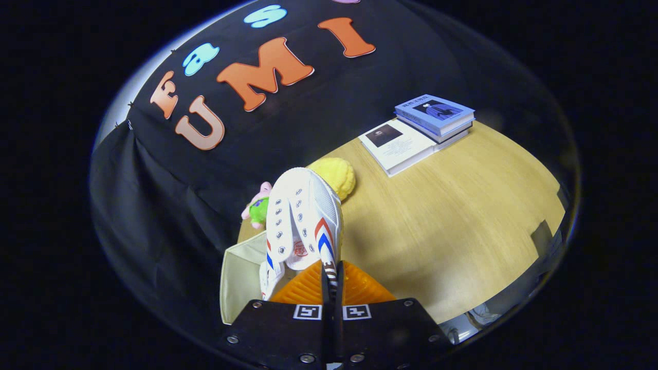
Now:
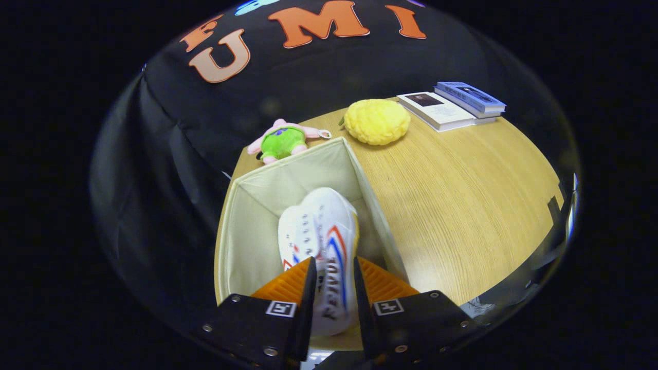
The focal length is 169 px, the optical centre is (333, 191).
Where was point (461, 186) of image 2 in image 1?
[398, 239]
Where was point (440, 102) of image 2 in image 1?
[399, 132]
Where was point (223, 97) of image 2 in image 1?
[218, 164]
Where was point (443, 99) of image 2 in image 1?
[405, 126]
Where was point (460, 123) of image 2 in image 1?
[417, 157]
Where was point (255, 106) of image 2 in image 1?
[246, 168]
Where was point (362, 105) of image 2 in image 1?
[311, 169]
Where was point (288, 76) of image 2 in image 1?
[262, 140]
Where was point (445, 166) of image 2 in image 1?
[385, 219]
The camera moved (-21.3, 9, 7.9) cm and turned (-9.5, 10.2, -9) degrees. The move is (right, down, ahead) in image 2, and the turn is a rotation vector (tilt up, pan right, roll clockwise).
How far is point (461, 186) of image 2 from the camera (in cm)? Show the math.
Match in image 1: (398, 239)
Lens distortion: too large to triangulate
Depth: about 28.4 cm
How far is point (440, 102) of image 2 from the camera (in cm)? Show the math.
Match in image 1: (399, 132)
Lens distortion: too large to triangulate
Depth: about 43.9 cm
